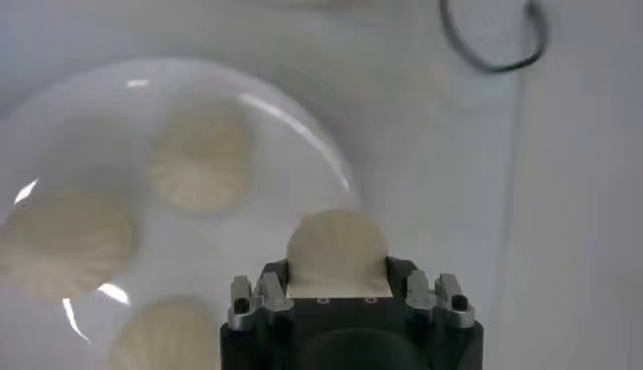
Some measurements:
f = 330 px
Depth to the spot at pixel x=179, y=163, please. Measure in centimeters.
27.8 centimeters.

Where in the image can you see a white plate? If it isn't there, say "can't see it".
x=300, y=131

